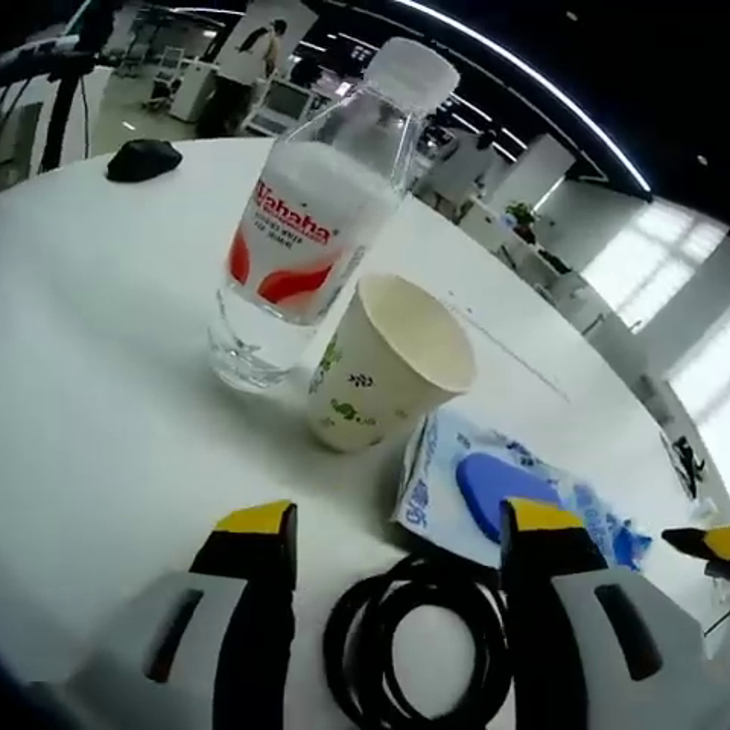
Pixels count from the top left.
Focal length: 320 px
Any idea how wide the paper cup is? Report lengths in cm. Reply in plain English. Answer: The span of the paper cup from edge to edge is 5.8 cm.
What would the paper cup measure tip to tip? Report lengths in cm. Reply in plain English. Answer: At full length, the paper cup measures close to 9.1 cm.
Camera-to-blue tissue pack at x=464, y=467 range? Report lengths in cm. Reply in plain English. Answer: The depth at the blue tissue pack at x=464, y=467 is 20.6 cm.
